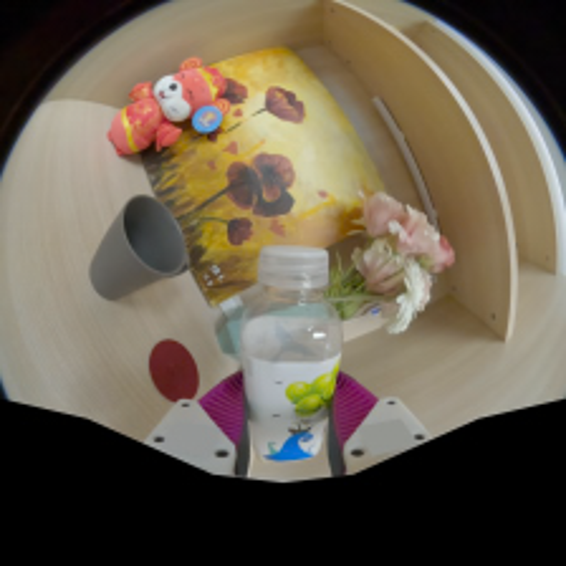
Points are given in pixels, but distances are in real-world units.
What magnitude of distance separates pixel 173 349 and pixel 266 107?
0.444 metres

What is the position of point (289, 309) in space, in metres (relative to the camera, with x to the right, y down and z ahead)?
(0.003, 0.013, 0.105)

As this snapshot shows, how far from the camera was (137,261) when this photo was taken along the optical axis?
0.149 m

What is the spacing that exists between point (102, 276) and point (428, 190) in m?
0.562

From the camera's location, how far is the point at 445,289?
0.453 m

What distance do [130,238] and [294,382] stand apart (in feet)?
0.809

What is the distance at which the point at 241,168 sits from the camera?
34.2 centimetres

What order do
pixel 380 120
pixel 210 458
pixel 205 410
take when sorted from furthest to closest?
pixel 380 120 > pixel 205 410 > pixel 210 458

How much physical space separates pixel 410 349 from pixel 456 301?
186 mm

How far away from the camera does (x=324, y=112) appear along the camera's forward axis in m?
0.330

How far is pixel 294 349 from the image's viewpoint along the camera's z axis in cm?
10.0

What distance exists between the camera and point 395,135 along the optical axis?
13.33 inches

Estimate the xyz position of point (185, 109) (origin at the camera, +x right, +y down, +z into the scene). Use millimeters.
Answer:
(-158, -278, 243)

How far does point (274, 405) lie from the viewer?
0.107 metres

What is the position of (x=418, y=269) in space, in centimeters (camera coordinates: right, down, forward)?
(19.8, -1.9, 28.3)

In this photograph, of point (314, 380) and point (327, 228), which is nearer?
point (314, 380)

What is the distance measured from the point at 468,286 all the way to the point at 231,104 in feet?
1.969

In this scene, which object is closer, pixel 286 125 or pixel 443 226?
pixel 286 125

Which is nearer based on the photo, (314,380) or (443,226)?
(314,380)

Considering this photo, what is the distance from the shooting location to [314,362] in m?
0.100

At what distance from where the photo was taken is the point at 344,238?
41.2cm

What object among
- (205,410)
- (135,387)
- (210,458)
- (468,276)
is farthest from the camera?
(468,276)

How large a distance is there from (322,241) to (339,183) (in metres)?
0.114
